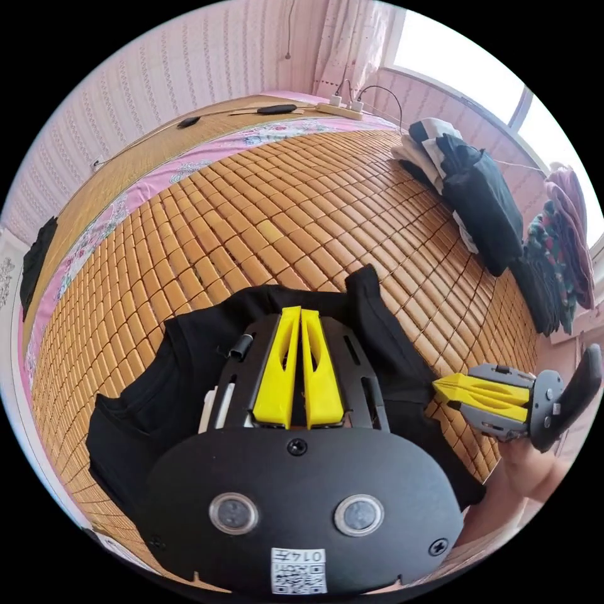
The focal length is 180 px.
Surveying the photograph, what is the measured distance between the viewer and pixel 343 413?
0.199ft

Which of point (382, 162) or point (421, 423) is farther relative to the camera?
point (382, 162)

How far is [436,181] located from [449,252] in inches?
5.78

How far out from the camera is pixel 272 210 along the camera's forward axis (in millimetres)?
201

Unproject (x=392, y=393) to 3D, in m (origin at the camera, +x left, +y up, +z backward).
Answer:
(-0.079, -0.076, -0.136)

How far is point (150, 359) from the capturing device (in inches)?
5.38

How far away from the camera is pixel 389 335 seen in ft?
0.50

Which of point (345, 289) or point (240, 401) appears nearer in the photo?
point (240, 401)

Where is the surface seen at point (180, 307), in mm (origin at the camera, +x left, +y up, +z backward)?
(127, 0, -156)

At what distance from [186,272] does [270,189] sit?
0.16 m

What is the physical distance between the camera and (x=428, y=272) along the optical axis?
0.19m

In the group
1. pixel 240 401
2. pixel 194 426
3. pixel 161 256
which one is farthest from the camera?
pixel 161 256

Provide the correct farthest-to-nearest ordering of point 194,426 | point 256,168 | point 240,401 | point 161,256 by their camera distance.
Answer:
point 256,168 > point 161,256 > point 194,426 > point 240,401

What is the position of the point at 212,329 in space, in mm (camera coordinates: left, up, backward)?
(82, -19, -146)

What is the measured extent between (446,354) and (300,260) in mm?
197

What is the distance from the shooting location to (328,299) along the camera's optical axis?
0.17m

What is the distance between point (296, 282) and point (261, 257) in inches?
1.83

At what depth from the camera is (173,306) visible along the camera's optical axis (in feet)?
0.51

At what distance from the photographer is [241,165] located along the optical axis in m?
0.24

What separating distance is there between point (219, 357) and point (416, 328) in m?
0.20

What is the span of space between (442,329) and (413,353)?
0.06 meters

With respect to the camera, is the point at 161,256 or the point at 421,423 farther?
the point at 161,256

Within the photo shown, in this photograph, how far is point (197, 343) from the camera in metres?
0.14
